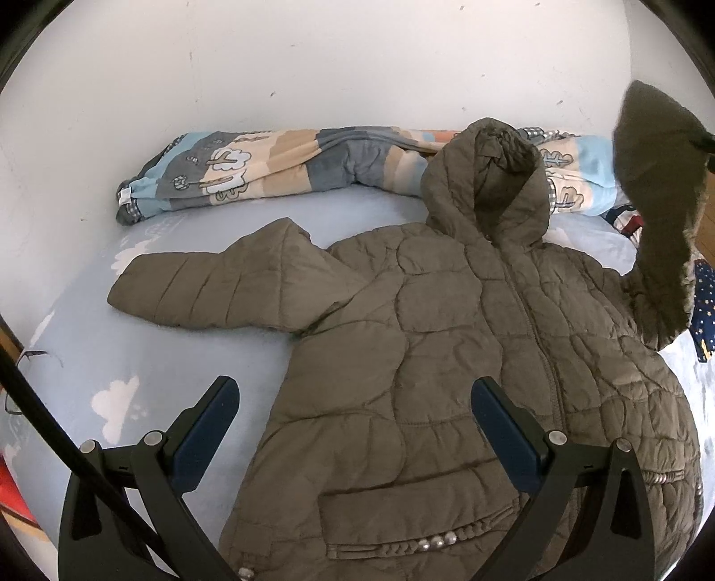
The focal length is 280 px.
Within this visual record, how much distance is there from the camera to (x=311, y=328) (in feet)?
0.933

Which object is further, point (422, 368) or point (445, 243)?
point (445, 243)

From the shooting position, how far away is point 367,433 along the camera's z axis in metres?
0.189

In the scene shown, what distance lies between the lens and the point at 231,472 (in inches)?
7.43

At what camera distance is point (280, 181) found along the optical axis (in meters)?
0.583

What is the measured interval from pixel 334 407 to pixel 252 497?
9.8cm

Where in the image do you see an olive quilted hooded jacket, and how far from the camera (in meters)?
[447, 366], 0.231 meters

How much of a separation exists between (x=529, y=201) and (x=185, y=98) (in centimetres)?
132.7

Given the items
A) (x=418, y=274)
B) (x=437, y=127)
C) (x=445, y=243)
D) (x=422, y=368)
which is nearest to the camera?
(x=422, y=368)

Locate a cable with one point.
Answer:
[39,402]

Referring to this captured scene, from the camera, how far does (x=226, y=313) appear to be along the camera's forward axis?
0.954ft

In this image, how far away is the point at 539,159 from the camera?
1.283 feet

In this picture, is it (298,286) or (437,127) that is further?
(437,127)

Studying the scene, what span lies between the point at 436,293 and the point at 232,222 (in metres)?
0.457

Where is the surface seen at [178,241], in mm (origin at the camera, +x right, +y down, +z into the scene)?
(-386, -123, 498)

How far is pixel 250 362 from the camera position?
0.278 meters

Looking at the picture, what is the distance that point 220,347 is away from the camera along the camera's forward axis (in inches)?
11.59

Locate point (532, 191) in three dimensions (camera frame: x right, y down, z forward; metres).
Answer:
(0.319, -0.194, 0.396)

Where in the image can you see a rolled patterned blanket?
[277,165]

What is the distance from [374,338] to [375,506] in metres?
0.150

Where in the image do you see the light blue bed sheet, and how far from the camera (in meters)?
(134,357), 0.278 meters
